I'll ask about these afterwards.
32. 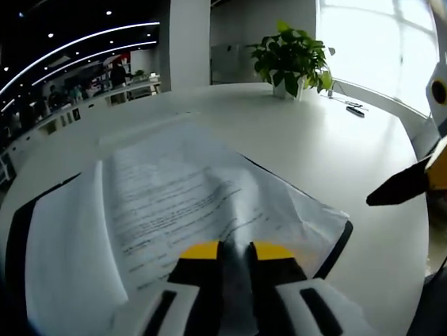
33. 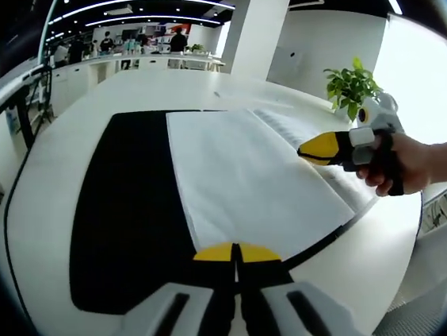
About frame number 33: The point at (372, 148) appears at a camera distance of 144 mm.
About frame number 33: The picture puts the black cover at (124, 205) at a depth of 131 mm.
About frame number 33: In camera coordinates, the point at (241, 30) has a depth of 1996 mm.
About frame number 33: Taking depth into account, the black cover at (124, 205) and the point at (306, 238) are 171 mm apart.
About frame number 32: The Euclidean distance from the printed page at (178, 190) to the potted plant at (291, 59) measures 624 mm.
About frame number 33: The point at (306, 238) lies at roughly 132 mm from the camera.
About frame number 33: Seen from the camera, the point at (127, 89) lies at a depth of 407 mm.
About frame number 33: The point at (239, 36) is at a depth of 2074 mm.
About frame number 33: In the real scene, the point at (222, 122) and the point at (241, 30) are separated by 2726 mm, point to point.
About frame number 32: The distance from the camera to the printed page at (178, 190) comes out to 174 mm.
